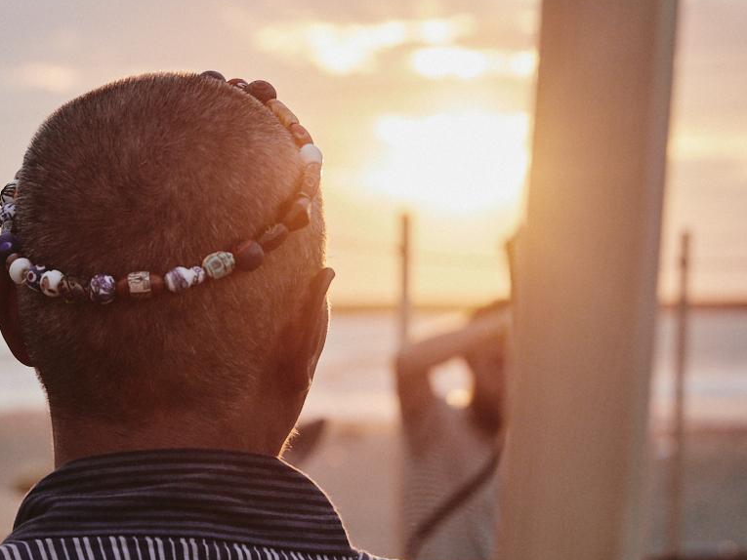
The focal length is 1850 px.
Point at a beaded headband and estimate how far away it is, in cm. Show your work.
Position in the image: (173, 276)
Opposite edges: (15, 282), (319, 174)
Apparent size = sqrt((319 - 15)**2 + (282 - 174)**2) = 323 px
True size ~ 17.5 cm
Distance = focal length * true size / apparent size = 1850 * 17.5 / 323 = 100.2 cm
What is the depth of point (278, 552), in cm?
101.6
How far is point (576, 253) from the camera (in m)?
0.721
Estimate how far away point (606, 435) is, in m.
0.722
